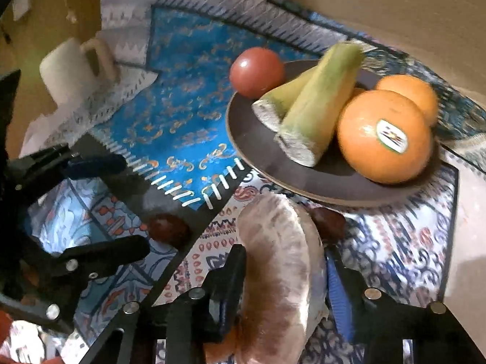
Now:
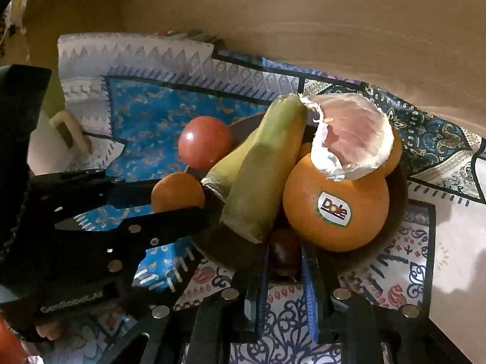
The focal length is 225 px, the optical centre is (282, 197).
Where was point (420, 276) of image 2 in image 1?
[445, 226]
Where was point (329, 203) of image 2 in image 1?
[388, 130]
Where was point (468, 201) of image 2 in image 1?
[485, 176]
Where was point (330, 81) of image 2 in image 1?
[375, 45]
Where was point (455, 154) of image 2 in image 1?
[477, 135]
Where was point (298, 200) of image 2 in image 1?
[358, 125]
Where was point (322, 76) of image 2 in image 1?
[368, 39]
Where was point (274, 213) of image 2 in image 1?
[328, 141]
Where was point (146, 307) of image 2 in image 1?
[176, 224]
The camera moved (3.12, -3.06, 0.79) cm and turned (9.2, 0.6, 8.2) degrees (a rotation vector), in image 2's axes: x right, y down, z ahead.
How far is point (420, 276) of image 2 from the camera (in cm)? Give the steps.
Same point in image 1: (445, 226)
Lens distortion: too large to triangulate
Estimated depth ≈ 13.3 cm
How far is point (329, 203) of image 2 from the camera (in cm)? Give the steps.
Same point in image 1: (388, 130)
Lens distortion: too large to triangulate
Estimated depth ≈ 11.2 cm
